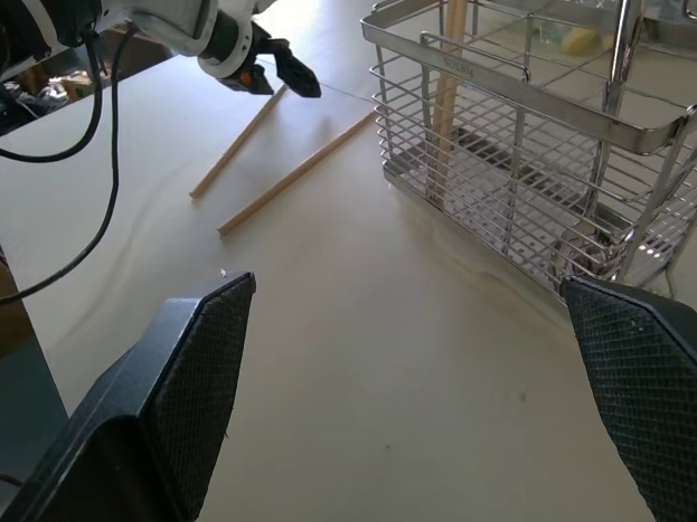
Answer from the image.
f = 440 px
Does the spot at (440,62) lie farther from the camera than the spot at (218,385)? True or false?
true
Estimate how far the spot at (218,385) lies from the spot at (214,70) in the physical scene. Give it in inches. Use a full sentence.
The real-world distance between the spot at (214,70) and the spot at (218,385) is approximately 17.0 inches.
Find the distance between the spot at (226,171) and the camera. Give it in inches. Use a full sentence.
Along the camera's viewing axis, the spot at (226,171) is 18.0 inches out.
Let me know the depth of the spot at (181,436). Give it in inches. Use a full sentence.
Looking through the camera, the spot at (181,436) is about 2.5 inches away.
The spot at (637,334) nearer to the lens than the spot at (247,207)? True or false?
true
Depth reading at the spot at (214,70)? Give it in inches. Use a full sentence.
The photo places the spot at (214,70) at a depth of 17.1 inches.
